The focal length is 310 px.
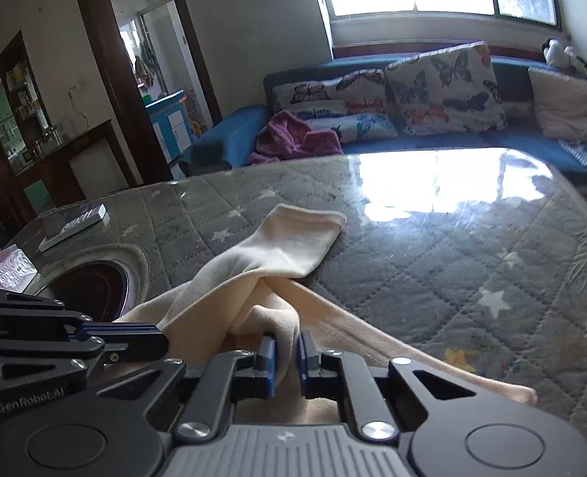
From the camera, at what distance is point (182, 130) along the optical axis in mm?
3117

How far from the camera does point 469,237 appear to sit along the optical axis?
0.246 metres

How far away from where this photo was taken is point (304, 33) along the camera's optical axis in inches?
60.00

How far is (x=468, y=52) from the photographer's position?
122.0 cm

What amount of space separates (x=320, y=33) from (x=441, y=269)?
1.755m

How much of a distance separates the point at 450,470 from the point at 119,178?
2.715m

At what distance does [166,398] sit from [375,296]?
17.5 cm

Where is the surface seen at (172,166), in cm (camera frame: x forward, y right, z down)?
(287.0, -117.1, -72.1)

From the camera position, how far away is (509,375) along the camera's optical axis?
0.139 meters

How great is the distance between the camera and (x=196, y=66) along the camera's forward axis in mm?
1727

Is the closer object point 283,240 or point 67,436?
point 67,436

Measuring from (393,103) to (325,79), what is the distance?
39.0 cm

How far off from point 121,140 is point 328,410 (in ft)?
8.377

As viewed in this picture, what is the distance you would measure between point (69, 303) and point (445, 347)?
0.390 meters

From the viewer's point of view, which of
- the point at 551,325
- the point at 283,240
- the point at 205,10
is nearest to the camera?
the point at 551,325

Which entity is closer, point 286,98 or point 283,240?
point 283,240

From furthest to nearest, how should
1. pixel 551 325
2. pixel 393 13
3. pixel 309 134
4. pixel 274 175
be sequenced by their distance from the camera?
pixel 393 13 > pixel 309 134 > pixel 274 175 > pixel 551 325

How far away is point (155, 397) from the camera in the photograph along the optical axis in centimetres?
6.2

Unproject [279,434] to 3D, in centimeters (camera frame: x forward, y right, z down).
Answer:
(5.2, -0.3, 3.8)

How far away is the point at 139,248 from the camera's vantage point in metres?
0.358

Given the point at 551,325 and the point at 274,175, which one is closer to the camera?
the point at 551,325

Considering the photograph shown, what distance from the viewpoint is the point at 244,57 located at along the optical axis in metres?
1.653

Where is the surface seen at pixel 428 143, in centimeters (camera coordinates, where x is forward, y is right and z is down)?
(126.9, 59.8, -43.3)
